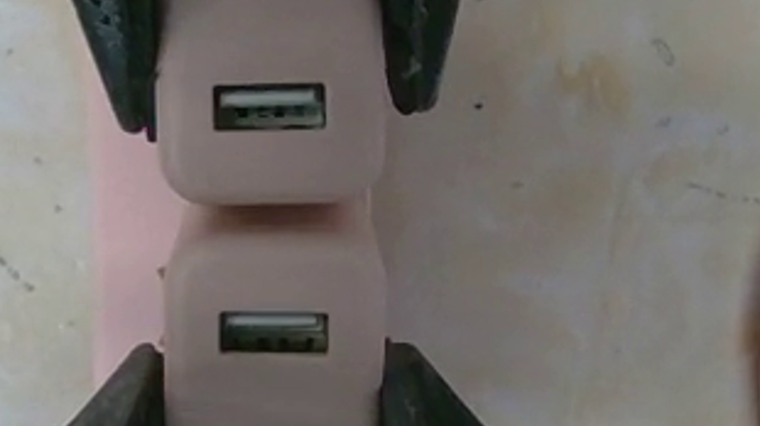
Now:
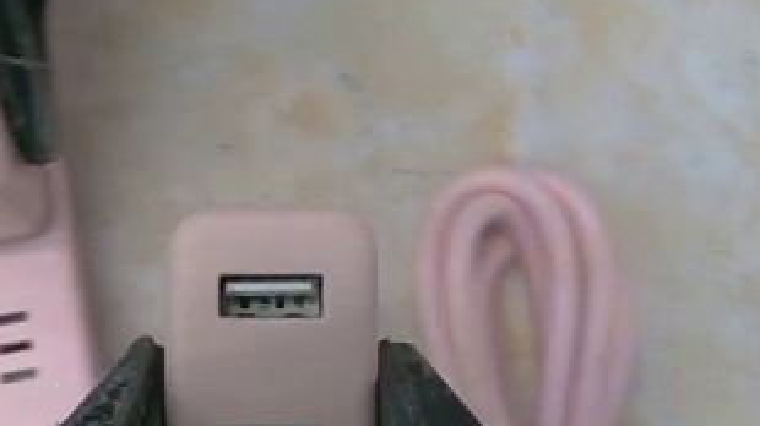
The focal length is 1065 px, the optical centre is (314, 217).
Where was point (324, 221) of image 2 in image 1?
moved
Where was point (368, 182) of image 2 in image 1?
[650, 191]
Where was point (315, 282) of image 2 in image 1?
moved
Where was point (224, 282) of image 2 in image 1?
moved
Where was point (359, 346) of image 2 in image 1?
moved
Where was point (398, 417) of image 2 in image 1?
on the gripper
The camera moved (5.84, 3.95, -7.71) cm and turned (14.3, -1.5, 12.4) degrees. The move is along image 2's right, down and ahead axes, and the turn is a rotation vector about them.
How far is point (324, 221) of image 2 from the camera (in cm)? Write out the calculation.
In image 1: it moved, so can't triangulate
Estimated depth ≈ 12.7 cm
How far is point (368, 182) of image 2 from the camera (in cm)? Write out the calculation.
In image 1: (650, 191)
Lens distortion: small
Corrected for the turn = (650, 191) rotated by (-14.3, 1.5, -12.4) degrees = (702, 382)
Disparity in x = 702 - 368 = 334 px
Pixels from centre = 702 - 314 = 388 px
Depth = (focal length * move right - pixels from centre * move ahead) / disparity = (1065 * 5.84 - 388 * (-7.71)) / 334 = (6219.6 - (-2991.48)) / 334 = 9211.08 / 334 = 27.6 cm
